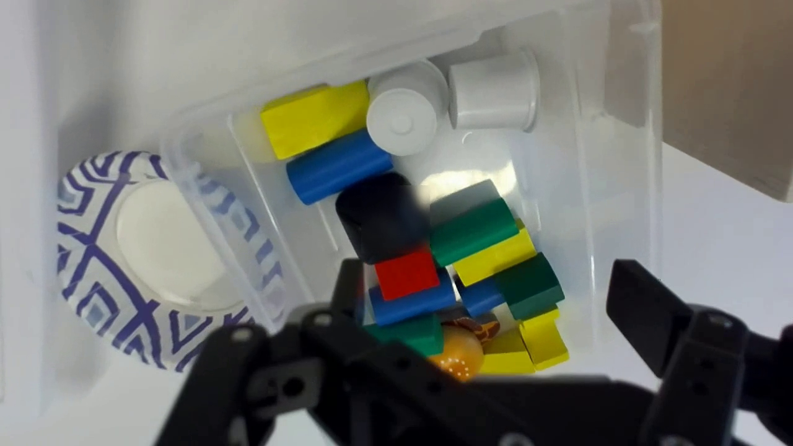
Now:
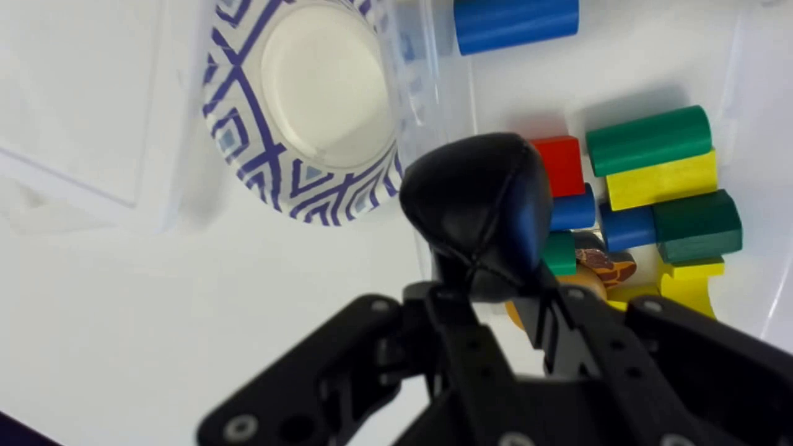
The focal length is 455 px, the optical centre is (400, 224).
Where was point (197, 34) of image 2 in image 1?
[42, 233]
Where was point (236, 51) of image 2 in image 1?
[87, 232]
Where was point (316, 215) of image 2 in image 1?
hidden
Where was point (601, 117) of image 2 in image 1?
[435, 216]
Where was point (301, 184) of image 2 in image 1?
[181, 336]
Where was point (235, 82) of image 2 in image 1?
[92, 258]
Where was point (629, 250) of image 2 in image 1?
[492, 310]
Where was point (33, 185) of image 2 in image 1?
out of view
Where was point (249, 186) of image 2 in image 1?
[127, 352]
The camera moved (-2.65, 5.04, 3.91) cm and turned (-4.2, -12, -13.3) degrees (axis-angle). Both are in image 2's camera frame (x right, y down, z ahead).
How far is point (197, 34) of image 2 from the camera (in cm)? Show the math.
Same point in image 1: (42, 233)
Lens distortion: small
Without the rotation = (42, 233) rotated by (4.2, 12, 13.3) degrees = (184, 138)
Disparity in y = 138 - 34 = 104 px
Pixels from centre = 138 - 224 = -86 px
Depth = (focal length * move down - pixels from centre * move ahead) / disparity = (455 * 5.04 - (-86) * 3.91) / 104 = (2293.2 - (-336.26)) / 104 = 2629.46 / 104 = 25.3 cm
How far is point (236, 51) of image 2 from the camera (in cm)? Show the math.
Same point in image 1: (87, 232)
Lens distortion: small
Without the rotation = (87, 232) rotated by (4.2, 12, 13.3) degrees = (218, 145)
Disparity in y = 145 - 51 = 94 px
Pixels from centre = 145 - 224 = -79 px
Depth = (focal length * move down - pixels from centre * move ahead) / disparity = (455 * 5.04 - (-79) * 3.91) / 94 = (2293.2 - (-308.89)) / 94 = 2602.09 / 94 = 27.7 cm
